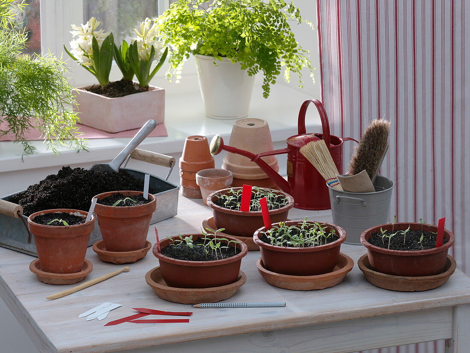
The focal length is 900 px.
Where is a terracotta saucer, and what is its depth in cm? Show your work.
Position in the image: (191, 292)
Opposite edges: (147, 283), (234, 292)
Size in the image = sqrt((234 - 147)^2 + (292 - 283)^2) = 87 px
Physical size ≈ 15.1 cm
Distance from the camera = focal length * physical size / size in the image = 900 * 15.1 / 87 = 156.2 cm
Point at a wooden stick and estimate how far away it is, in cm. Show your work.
Position in the image: (89, 283)
Opposite edges: (45, 298), (128, 268)
Size in the image = sqrt((128 - 45)^2 + (298 - 268)^2) = 88 px
Physical size ≈ 15.8 cm
Distance from the camera = focal length * physical size / size in the image = 900 * 15.8 / 88 = 161.6 cm
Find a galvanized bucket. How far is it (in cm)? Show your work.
Position in the image: (361, 208)
Opposite edges: (335, 224), (394, 185)
Size in the image = sqrt((394 - 335)^2 + (224 - 185)^2) = 71 px
Physical size ≈ 14.0 cm
Distance from the camera = focal length * physical size / size in the image = 900 * 14.0 / 71 = 177.5 cm
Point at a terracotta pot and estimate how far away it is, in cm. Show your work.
Position in the image: (199, 268)
Opposite edges: (160, 267), (239, 268)
Size in the image = sqrt((239 - 160)^2 + (268 - 267)^2) = 79 px
Physical size ≈ 13.5 cm
Distance from the camera = focal length * physical size / size in the image = 900 * 13.5 / 79 = 153.8 cm
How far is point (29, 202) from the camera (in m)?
1.78
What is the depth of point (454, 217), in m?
2.51
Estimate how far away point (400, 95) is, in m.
2.42
